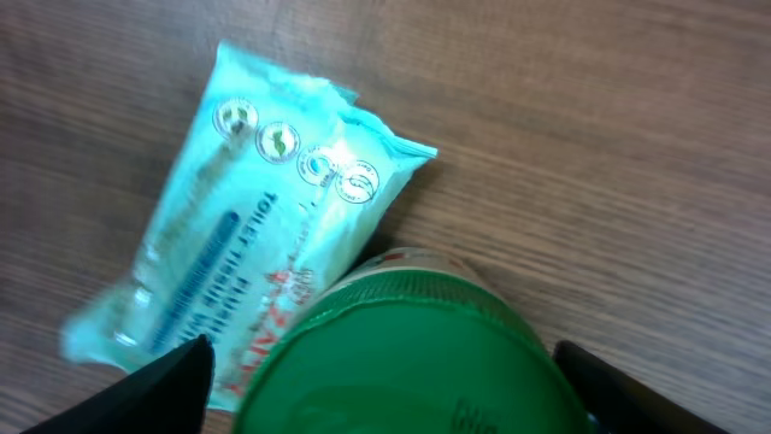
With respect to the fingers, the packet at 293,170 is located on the left.
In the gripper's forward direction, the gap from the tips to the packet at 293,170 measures 5 cm.
